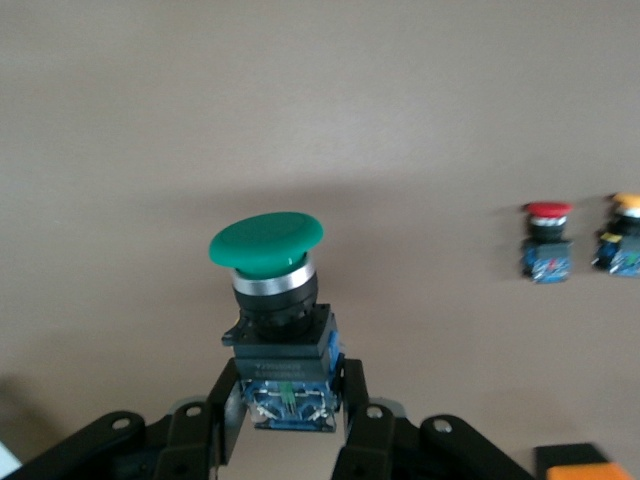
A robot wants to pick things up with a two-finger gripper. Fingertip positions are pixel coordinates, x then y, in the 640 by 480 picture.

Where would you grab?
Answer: [[515, 241], [568, 238]]

